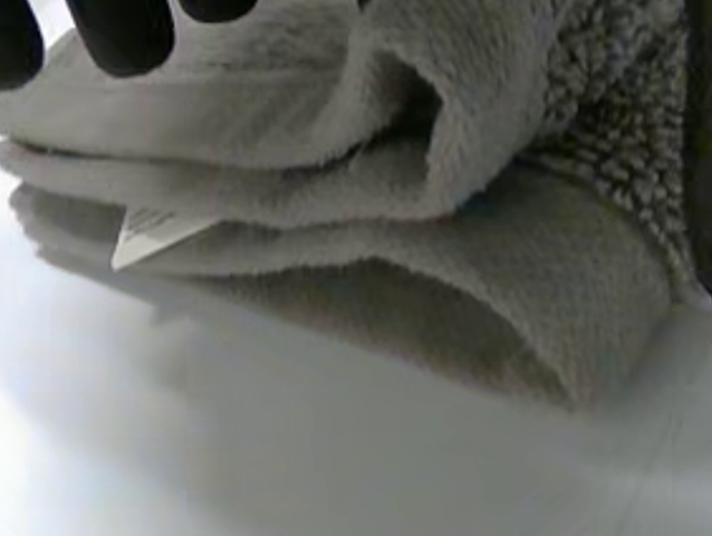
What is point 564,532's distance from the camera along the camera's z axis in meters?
0.238

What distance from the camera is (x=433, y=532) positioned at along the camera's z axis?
0.818 ft

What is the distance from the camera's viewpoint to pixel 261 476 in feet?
0.911

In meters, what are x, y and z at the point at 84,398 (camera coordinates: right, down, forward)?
(-0.087, 0.041, 0.321)

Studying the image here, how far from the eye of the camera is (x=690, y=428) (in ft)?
0.803

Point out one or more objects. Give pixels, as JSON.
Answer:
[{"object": "small white label", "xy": [152, 236]}]

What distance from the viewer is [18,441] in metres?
0.318

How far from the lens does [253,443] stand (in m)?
0.286

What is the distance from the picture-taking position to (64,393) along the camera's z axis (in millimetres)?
326

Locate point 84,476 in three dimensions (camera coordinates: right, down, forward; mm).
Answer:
(-81, 62, 299)

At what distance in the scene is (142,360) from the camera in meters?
0.323

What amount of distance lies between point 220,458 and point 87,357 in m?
0.073
